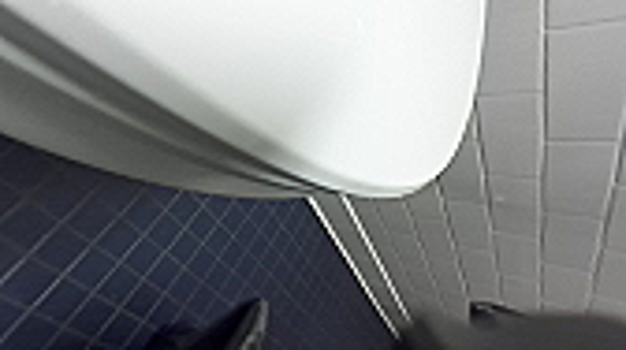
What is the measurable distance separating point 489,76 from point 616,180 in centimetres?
21.9

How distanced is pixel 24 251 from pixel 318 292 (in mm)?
666

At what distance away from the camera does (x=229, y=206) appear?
66.1cm

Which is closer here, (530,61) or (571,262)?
(530,61)

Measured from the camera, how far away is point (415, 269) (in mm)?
898

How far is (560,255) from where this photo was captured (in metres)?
0.58

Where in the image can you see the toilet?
(281, 94)

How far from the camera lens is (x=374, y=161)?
0.15m

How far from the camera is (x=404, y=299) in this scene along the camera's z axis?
1.10 m

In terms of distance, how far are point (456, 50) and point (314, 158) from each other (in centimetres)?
16.2

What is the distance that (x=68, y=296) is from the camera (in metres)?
0.46

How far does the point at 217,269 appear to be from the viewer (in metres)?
0.65

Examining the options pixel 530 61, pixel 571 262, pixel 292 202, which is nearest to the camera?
pixel 530 61

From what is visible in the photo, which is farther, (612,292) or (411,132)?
(612,292)

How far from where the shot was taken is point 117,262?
1.646 ft

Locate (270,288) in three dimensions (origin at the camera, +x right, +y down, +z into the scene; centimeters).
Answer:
(-8.5, 23.9, 76.5)

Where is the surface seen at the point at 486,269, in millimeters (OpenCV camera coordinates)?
(395, 190, 735)

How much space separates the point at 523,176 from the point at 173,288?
0.59 meters
